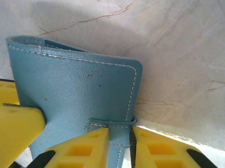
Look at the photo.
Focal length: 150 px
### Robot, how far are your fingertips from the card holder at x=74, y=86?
1.6 in

